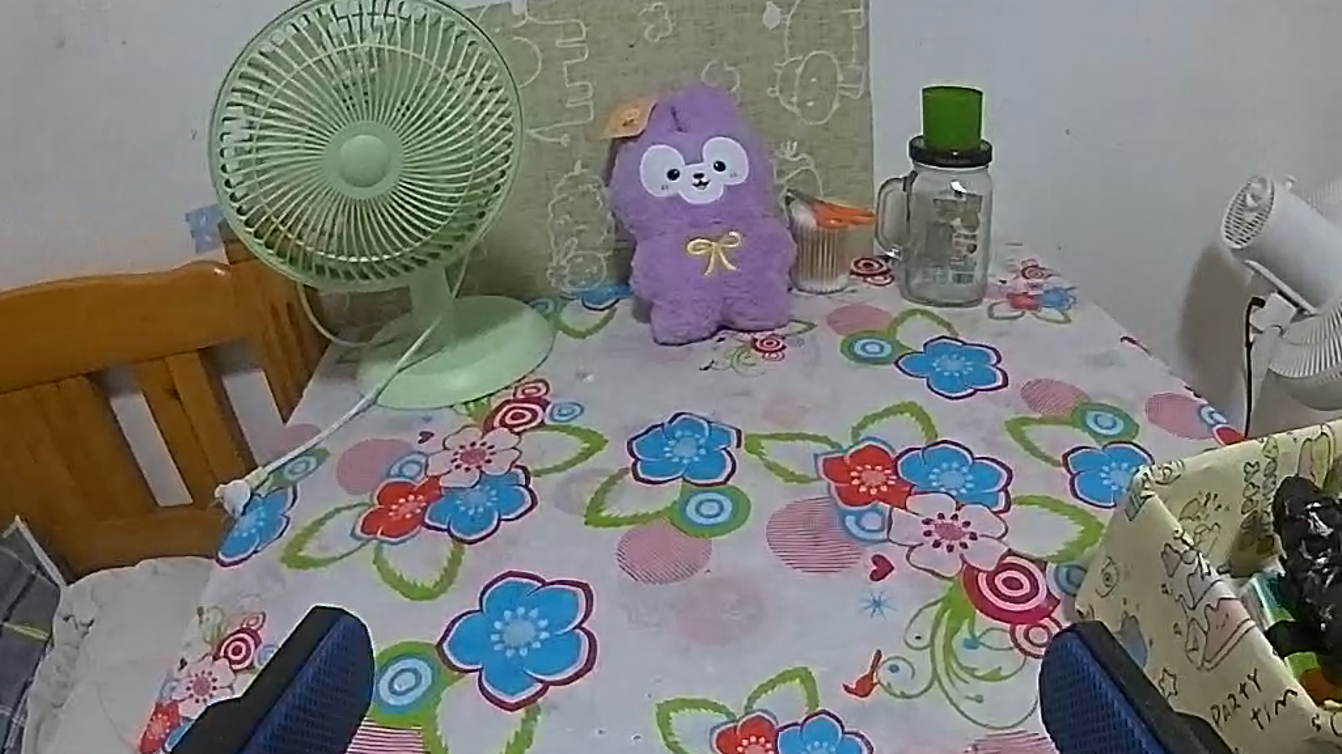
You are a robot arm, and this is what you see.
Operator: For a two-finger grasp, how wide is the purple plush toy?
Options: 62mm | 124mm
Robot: 124mm
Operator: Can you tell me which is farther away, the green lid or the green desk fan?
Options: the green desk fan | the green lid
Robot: the green lid
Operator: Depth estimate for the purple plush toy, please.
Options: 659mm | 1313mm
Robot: 659mm
